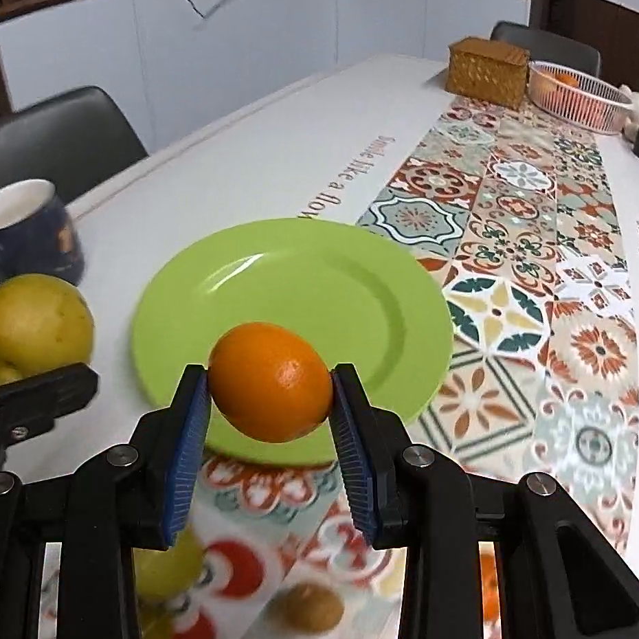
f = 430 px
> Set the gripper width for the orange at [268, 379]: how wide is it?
3.0 centimeters.
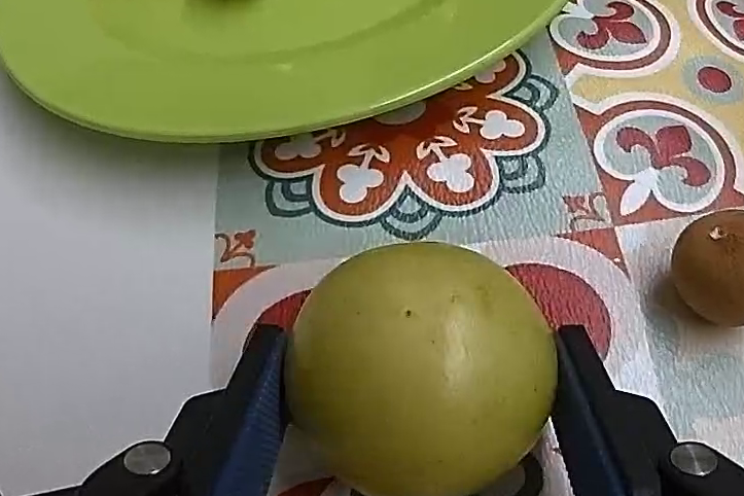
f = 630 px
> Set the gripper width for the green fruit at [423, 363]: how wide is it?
4.3 centimeters.
